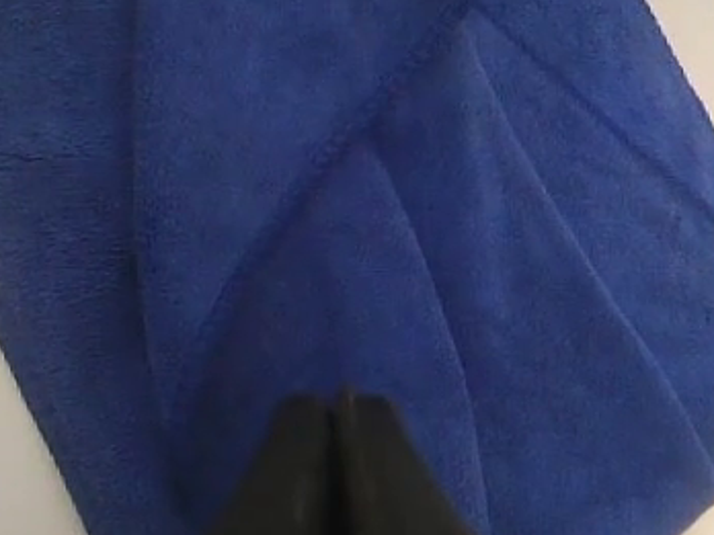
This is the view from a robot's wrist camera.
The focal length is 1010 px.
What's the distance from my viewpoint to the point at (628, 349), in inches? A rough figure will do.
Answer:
It's roughly 13 inches from the lens.
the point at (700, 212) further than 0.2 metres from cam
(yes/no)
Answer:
yes
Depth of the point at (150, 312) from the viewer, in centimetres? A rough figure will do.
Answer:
That's 25 centimetres.
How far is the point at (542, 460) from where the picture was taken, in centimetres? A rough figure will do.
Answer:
About 30 centimetres from the camera.
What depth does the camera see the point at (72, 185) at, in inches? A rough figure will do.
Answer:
The depth is 10 inches.
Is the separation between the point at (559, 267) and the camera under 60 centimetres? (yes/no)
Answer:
yes
